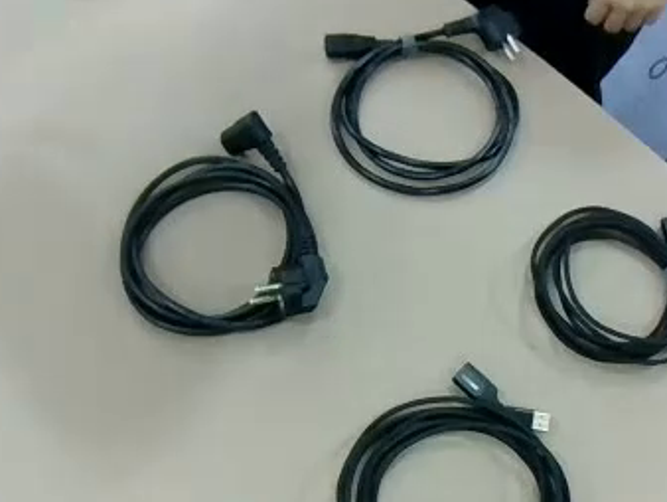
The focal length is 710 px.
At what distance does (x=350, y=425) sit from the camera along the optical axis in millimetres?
482

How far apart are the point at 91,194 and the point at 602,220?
16.32 inches

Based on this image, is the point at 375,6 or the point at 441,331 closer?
the point at 441,331

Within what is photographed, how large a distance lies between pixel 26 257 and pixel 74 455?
16.8 centimetres

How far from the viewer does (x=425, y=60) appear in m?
0.627

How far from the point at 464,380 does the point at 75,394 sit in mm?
283

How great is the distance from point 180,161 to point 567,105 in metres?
0.338

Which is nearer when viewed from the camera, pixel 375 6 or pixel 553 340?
pixel 553 340

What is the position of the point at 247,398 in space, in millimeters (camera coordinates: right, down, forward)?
(-62, 102, 492)

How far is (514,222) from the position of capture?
21.72 inches

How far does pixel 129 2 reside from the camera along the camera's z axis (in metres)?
0.668

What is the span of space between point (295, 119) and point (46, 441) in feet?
1.060

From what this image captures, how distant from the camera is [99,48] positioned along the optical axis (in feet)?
2.104

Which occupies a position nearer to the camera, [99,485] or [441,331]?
[99,485]

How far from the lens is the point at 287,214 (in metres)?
0.542

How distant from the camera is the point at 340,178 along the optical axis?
570mm

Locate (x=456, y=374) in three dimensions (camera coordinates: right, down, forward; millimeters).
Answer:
(85, 85, 482)

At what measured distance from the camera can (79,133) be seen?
59.7 cm

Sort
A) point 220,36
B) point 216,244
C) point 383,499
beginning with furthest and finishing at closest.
point 220,36 > point 216,244 > point 383,499

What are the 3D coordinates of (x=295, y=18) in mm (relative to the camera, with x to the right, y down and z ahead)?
(-41, -219, 650)

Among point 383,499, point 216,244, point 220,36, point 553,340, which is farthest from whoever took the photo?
point 220,36

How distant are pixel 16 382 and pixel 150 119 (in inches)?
9.63

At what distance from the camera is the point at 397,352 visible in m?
0.505
